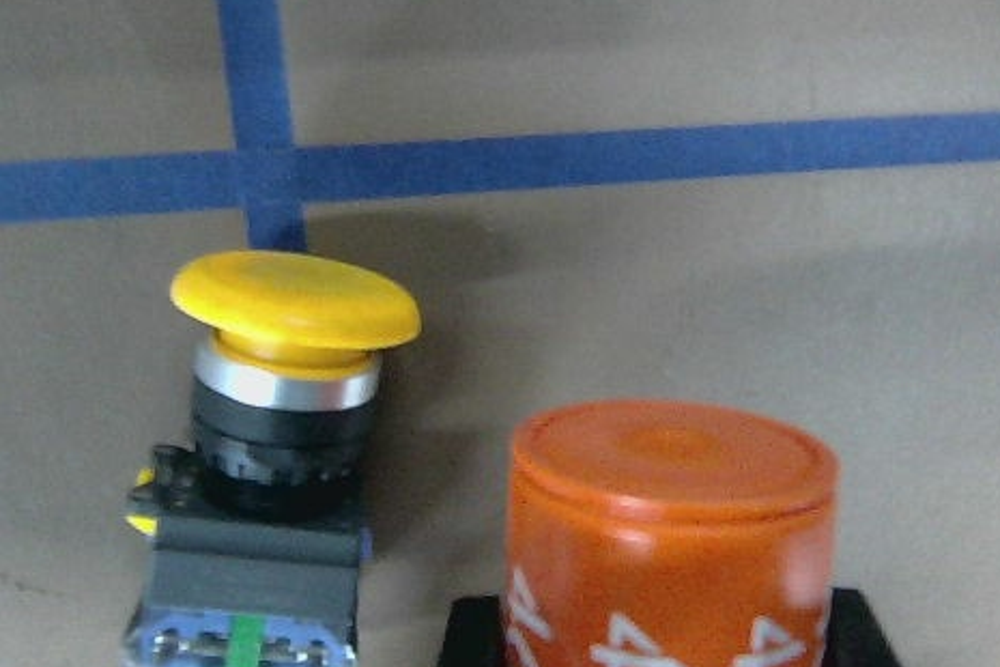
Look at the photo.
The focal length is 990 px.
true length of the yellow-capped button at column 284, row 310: 0.04 metres.
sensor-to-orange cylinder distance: 0.12 metres.
